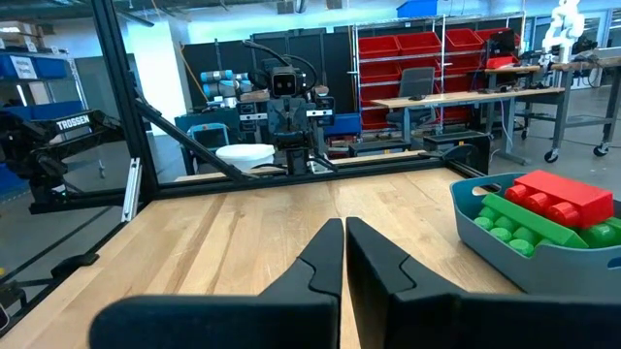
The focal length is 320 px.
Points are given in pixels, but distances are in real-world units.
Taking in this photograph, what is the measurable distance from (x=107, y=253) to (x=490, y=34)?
4882 millimetres

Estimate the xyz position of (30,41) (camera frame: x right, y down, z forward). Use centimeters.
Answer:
(-312.0, -149.3, 345.5)

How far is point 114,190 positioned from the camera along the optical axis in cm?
79.5

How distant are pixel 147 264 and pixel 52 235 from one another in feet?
9.773

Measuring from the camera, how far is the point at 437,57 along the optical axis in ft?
13.035

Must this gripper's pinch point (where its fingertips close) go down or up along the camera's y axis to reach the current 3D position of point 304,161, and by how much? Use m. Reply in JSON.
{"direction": "up", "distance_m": 0.055}

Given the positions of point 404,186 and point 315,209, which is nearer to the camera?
point 315,209

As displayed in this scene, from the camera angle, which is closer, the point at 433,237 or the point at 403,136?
the point at 433,237

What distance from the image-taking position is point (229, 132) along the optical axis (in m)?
2.539

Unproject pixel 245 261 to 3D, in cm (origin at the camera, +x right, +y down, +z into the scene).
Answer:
(-10.0, 12.4, 46.3)

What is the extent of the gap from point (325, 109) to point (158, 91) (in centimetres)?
445.1

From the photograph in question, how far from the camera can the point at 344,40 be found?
4.227 metres

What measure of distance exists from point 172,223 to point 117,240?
96mm

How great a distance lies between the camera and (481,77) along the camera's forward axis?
3.990 meters

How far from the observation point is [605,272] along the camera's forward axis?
294mm

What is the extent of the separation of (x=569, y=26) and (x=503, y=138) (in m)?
1.208

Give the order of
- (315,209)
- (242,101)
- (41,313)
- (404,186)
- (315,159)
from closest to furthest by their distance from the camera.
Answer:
(41,313)
(315,209)
(404,186)
(315,159)
(242,101)

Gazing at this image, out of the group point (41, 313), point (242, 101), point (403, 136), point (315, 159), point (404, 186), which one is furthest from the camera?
point (403, 136)

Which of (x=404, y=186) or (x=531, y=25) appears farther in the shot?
(x=531, y=25)

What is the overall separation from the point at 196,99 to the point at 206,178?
3.864m

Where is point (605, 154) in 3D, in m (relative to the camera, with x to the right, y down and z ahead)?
(3.102, -0.233, 3.321)

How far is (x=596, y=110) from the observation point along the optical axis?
3.802m

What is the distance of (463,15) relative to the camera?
4290mm

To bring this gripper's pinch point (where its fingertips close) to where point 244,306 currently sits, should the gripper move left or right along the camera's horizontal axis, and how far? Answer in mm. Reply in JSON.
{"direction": "left", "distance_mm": 18}

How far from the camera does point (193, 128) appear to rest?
2.540m

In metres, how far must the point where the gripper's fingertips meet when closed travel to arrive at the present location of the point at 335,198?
0.554

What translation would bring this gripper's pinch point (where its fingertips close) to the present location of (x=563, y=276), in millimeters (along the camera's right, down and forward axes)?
(234, 80, 197)
